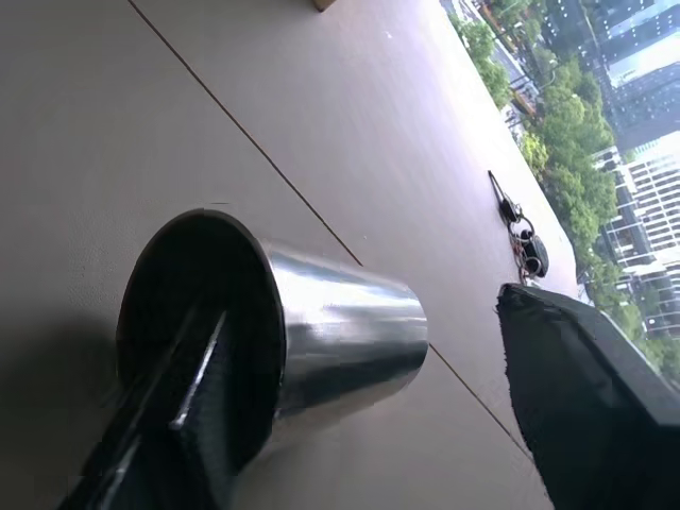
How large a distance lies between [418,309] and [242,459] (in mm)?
95

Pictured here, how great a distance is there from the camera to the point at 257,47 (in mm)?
210

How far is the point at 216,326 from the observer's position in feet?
0.236

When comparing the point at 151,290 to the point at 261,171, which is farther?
the point at 261,171

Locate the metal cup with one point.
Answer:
(340, 330)

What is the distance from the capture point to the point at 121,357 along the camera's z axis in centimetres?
10.4

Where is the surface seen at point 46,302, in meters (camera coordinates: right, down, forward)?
(-0.070, 0.011, 0.100)

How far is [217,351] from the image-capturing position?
0.230ft

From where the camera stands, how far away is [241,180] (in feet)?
0.565

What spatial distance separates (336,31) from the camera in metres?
0.286

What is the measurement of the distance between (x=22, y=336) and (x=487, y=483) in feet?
0.801

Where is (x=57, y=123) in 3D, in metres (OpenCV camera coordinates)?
(-0.080, -0.038, 0.119)

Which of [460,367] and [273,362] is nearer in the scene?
[273,362]

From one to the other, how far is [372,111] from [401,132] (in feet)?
0.122

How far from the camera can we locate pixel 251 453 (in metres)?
0.082

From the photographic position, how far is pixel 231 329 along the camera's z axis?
7.5 cm

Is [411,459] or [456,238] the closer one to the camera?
[411,459]

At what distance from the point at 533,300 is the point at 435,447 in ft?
0.507
